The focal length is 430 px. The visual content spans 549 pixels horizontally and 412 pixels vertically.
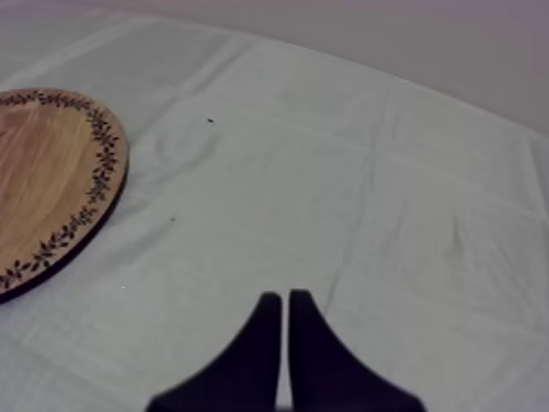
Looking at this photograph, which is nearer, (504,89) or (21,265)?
(21,265)

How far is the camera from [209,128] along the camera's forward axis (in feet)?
1.38

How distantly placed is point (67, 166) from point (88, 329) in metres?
0.16

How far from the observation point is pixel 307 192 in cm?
38.0

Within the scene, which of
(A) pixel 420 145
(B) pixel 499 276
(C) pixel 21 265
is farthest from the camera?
(A) pixel 420 145

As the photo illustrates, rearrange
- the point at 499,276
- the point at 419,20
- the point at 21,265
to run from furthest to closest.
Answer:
the point at 419,20
the point at 499,276
the point at 21,265

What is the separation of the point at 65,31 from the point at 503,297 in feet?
2.13

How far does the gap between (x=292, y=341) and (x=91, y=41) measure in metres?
0.57

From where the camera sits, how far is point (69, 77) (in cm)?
45.2

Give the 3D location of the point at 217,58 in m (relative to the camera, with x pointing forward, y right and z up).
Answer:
(0.527, -0.075, 0.191)

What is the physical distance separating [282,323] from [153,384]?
179mm

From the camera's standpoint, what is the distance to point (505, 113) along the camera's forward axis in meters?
0.56

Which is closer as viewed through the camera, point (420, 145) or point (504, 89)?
point (420, 145)

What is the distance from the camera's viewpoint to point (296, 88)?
0.50 meters

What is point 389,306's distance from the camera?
310mm

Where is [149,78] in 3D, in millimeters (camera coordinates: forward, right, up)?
(472, -148, 150)

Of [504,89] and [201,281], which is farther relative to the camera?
[504,89]

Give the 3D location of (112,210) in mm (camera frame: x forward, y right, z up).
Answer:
(328, -131, -4)

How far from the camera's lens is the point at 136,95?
0.44 meters

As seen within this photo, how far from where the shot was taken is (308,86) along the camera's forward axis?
50.9 centimetres

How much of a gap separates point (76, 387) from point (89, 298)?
0.06 meters

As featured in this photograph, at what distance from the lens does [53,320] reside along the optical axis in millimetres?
250

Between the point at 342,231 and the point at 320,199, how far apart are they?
0.126ft
